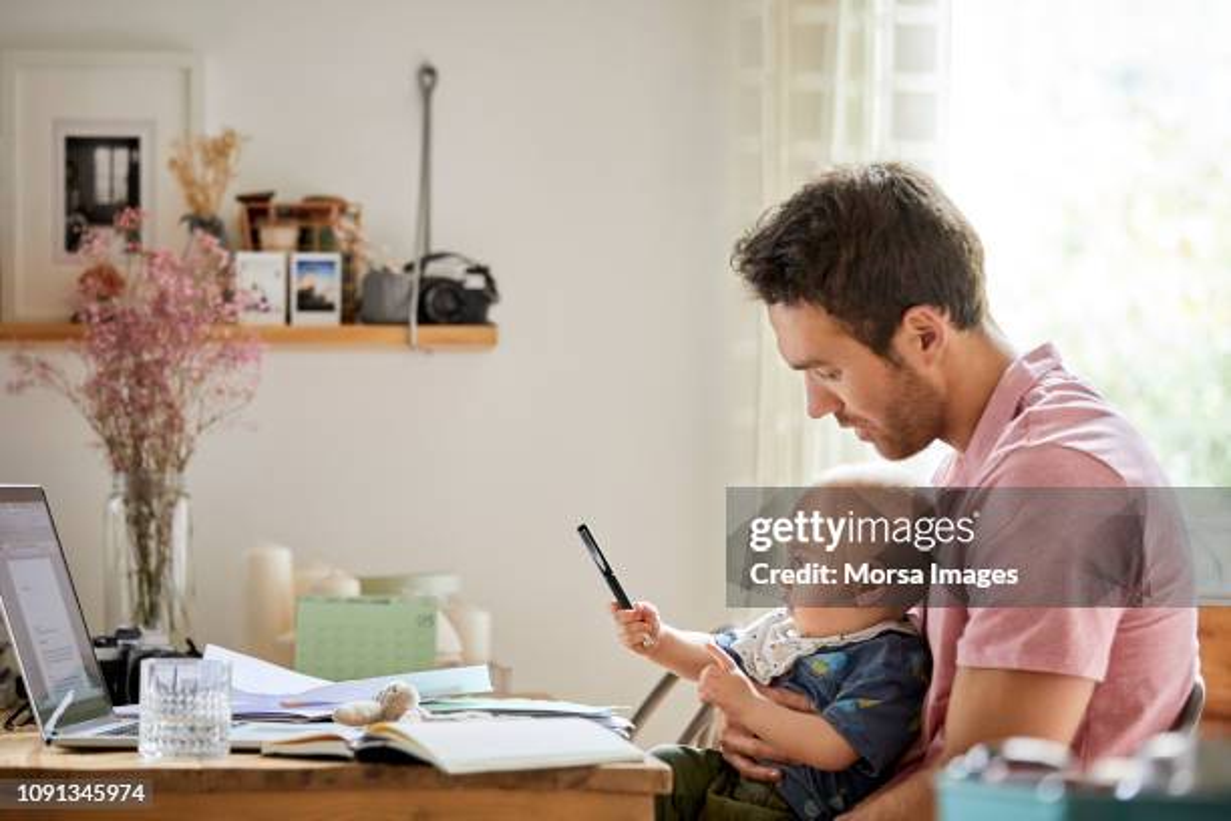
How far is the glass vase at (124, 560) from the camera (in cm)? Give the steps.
Endpoints: (120, 475), (120, 629)
True size ~ 29.3 cm
Size in the image = 629 - 475 = 154 px
Focal length ~ 1840 px
Depth = focal length * true size / size in the image = 1840 * 29.3 / 154 = 350.1 cm
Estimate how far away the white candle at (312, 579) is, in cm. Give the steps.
Endpoints: (294, 576), (329, 576)
True size ~ 7.0 cm
Size in the image = 329 - 294 = 35 px
Depth = focal length * true size / size in the image = 1840 * 7.0 / 35 = 368.0 cm
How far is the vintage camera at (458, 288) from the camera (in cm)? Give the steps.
Endpoints: (417, 293), (499, 293)
True size ~ 18.1 cm
Size in the image = 499 - 417 = 82 px
Depth = focal length * true size / size in the image = 1840 * 18.1 / 82 = 406.1 cm
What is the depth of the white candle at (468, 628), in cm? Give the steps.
Endpoints: (468, 603), (468, 664)
True size ~ 11.8 cm
Size in the image = 664 - 603 = 61 px
Depth = focal length * true size / size in the image = 1840 * 11.8 / 61 = 355.9 cm
